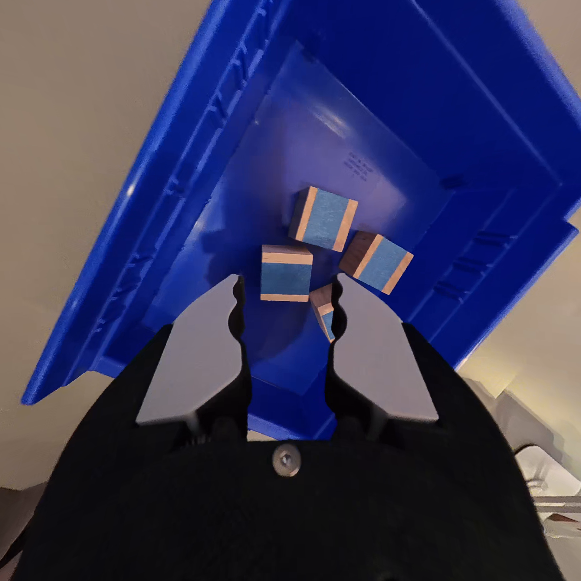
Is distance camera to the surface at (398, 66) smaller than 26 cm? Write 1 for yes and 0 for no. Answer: 1
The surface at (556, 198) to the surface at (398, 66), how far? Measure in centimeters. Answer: 13.1 cm.
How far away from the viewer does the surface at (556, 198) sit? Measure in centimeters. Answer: 15.7 cm.
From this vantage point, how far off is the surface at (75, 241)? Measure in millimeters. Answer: 198 mm.
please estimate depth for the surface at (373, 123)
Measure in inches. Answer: 7.8 in.
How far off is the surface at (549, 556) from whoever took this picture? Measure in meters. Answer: 0.042 m.
